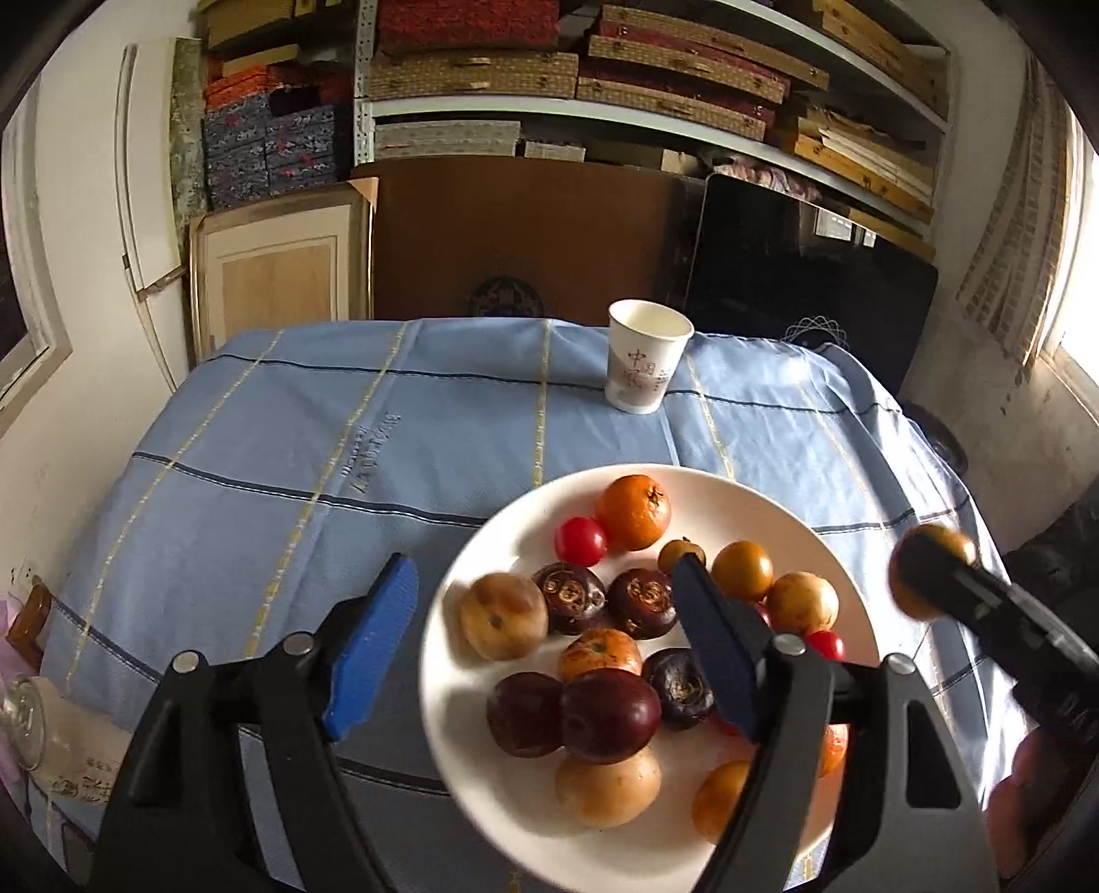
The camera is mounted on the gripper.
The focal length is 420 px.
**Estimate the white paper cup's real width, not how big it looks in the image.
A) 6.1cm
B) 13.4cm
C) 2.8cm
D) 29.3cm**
A)

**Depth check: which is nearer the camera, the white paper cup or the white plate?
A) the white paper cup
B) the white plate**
B)

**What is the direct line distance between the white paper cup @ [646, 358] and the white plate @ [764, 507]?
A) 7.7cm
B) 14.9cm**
B)

